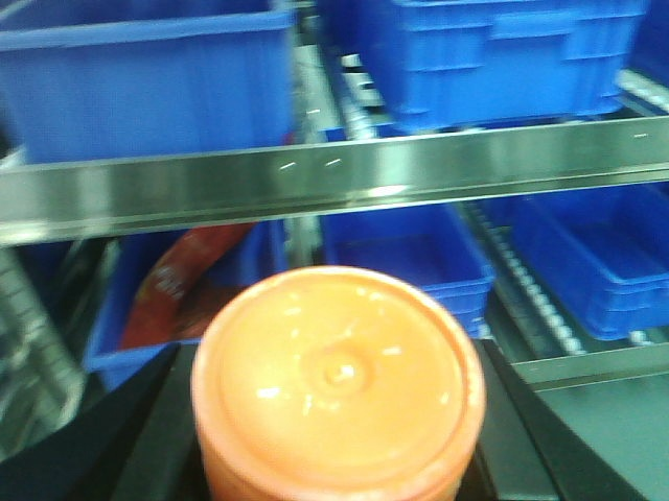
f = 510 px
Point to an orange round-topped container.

(338,365)

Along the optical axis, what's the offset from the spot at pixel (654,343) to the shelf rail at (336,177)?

Approx. -50.8 cm

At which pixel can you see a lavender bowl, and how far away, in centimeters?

No lavender bowl in this image

